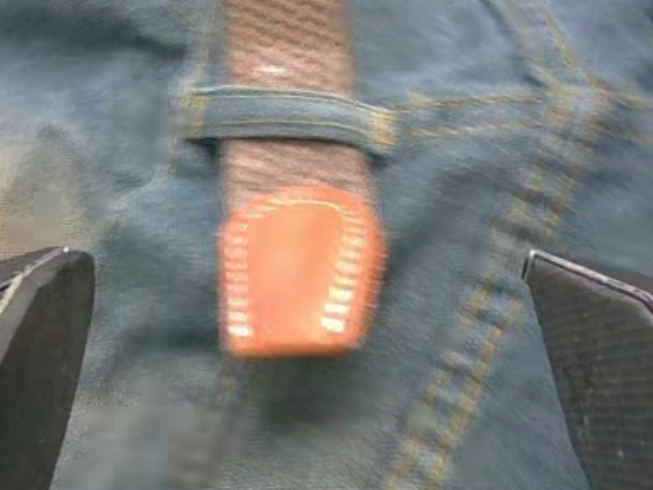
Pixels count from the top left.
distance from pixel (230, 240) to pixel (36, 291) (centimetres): 6.5
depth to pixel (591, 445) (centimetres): 8.7
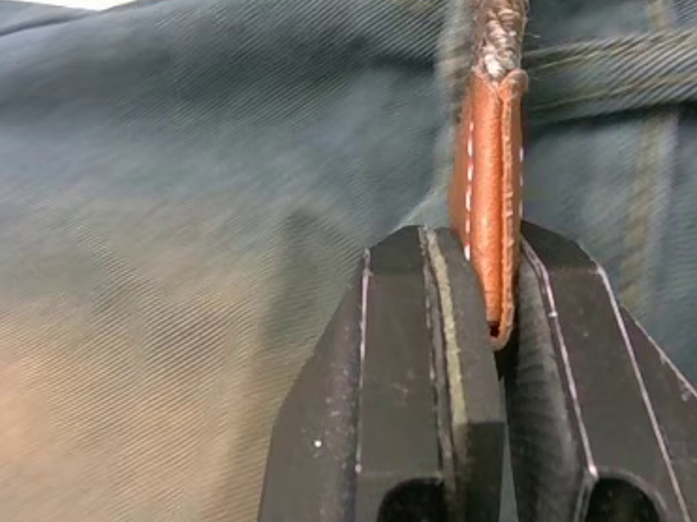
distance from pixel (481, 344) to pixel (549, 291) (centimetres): 1.0
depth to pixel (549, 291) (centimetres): 7.0
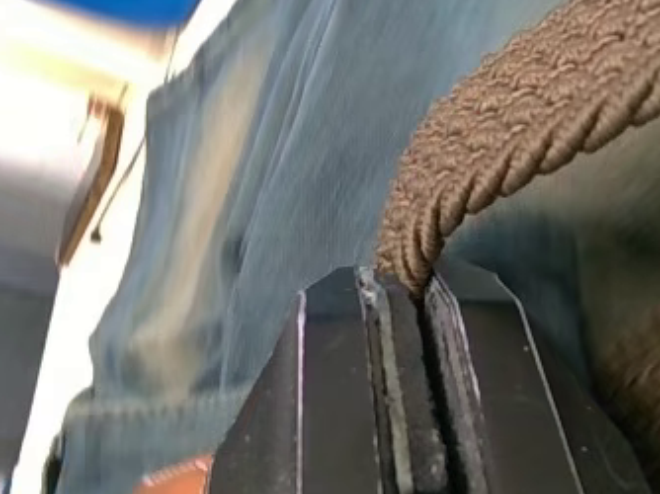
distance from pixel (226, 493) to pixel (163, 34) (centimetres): 65.1
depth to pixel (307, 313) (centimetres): 7.4
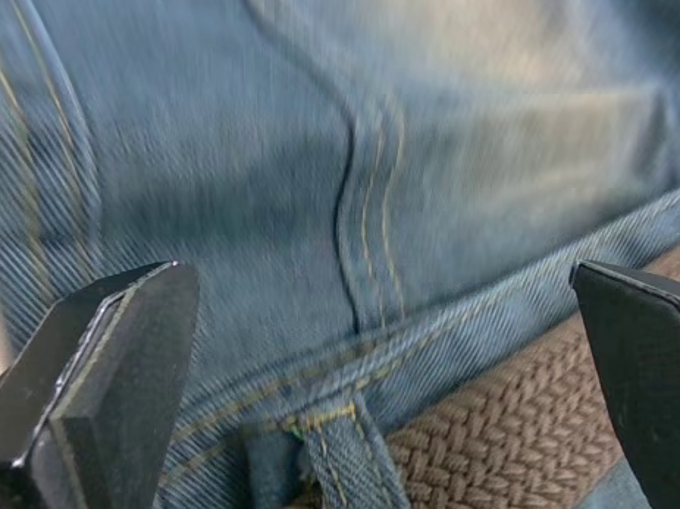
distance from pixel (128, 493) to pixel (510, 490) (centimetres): 6.5
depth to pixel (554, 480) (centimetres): 10.5
